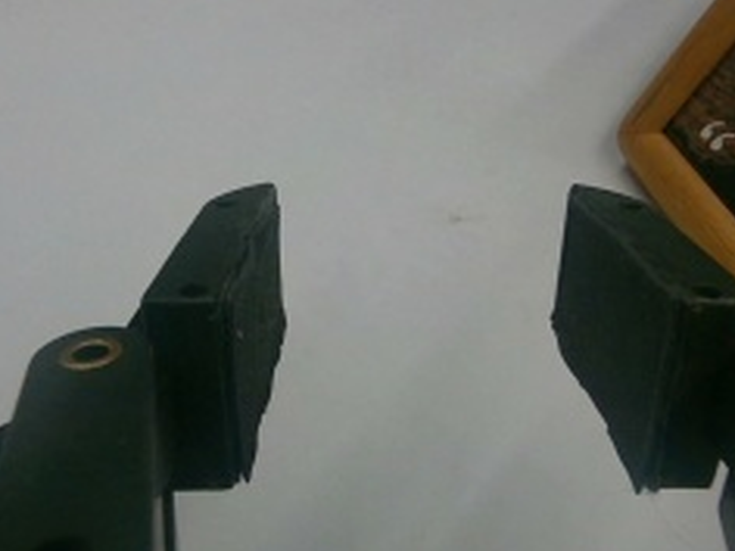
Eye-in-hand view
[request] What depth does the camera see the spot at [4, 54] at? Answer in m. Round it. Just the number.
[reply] 0.28
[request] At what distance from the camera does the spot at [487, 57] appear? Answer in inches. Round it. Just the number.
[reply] 11
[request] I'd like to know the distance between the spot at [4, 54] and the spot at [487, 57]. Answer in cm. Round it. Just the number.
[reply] 20
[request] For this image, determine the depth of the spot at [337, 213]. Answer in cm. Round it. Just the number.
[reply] 22
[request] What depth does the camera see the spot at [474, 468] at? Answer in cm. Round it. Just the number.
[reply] 16
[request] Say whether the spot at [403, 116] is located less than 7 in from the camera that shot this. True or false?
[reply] false
